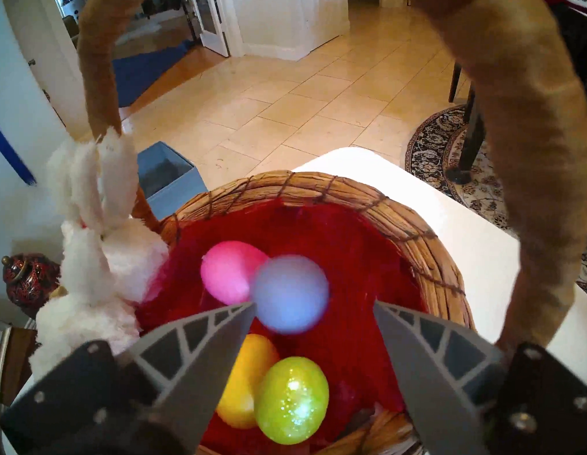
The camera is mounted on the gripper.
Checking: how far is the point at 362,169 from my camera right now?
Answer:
Close to 404 mm.
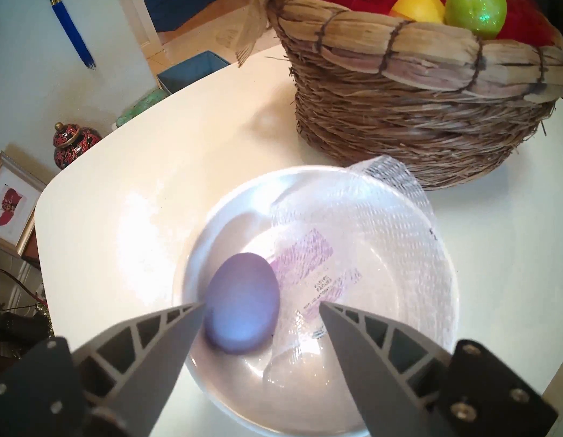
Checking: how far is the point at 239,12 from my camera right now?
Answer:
Close to 2515 mm.
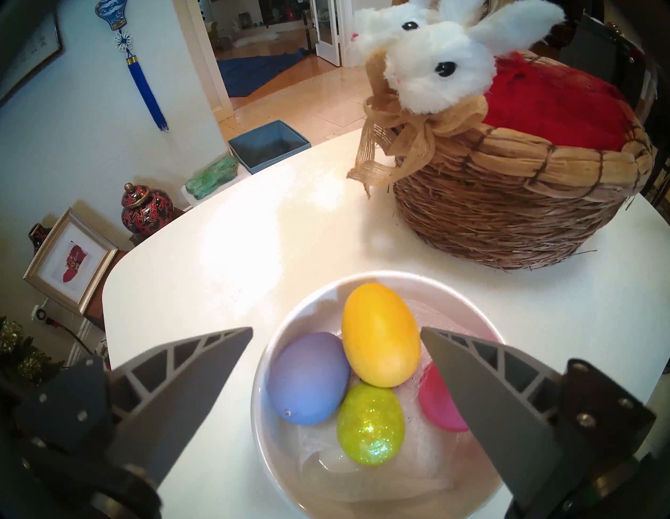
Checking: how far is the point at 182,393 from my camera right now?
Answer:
Close to 67 mm.
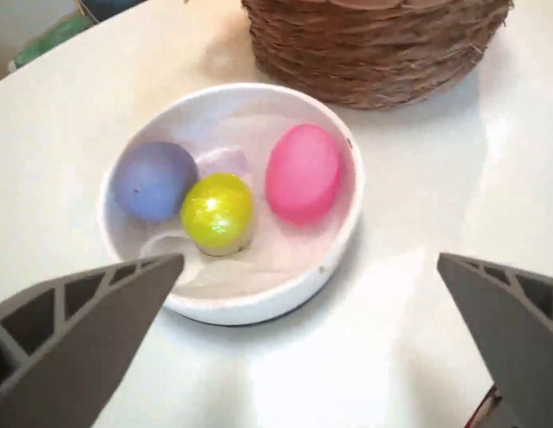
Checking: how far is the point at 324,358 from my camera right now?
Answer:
Close to 206 mm.
